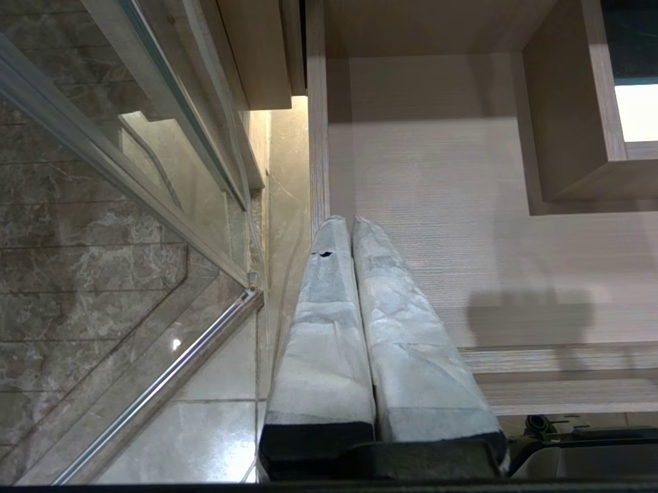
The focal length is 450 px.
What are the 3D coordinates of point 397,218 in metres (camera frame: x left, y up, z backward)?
(-0.077, 0.031, -0.507)

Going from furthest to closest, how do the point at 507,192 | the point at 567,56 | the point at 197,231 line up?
1. the point at 507,192
2. the point at 567,56
3. the point at 197,231

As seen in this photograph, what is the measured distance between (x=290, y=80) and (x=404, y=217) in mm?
215

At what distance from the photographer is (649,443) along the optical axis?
47.1 cm

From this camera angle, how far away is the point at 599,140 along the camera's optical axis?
408 millimetres

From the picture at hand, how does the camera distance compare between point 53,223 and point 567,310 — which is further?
point 53,223

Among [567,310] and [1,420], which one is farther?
[1,420]

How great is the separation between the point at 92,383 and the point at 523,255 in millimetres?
643

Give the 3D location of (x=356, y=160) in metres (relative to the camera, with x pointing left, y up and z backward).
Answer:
(-0.031, 0.100, -0.523)

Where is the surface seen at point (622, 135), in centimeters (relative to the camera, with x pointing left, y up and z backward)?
(-25.6, 9.7, -40.1)

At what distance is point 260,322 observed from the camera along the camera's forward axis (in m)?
0.735

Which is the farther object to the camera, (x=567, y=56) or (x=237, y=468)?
(x=237, y=468)

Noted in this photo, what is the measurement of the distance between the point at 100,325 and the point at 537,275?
637 mm

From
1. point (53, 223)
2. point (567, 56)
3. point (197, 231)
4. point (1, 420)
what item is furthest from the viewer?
point (53, 223)

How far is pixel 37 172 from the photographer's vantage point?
77.4 centimetres

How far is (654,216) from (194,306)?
0.627 meters

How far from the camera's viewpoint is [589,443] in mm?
471

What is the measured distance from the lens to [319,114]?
0.396m

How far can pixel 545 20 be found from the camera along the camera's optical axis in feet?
1.617

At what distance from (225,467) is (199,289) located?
27.8cm

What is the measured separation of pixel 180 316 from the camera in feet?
2.327

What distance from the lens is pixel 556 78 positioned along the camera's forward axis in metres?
0.474

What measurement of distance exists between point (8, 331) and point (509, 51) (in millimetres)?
838
